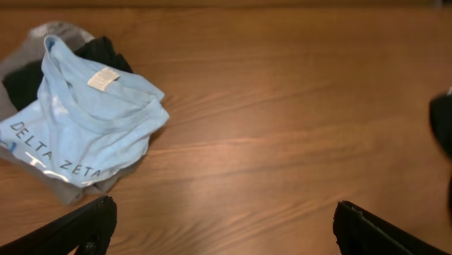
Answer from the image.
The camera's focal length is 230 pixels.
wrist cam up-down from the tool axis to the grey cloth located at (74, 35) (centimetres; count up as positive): +4.2
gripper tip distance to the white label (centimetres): 34.6
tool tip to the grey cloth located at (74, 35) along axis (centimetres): 34.5
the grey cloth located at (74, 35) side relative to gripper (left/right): left
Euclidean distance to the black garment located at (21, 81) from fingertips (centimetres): 42.6
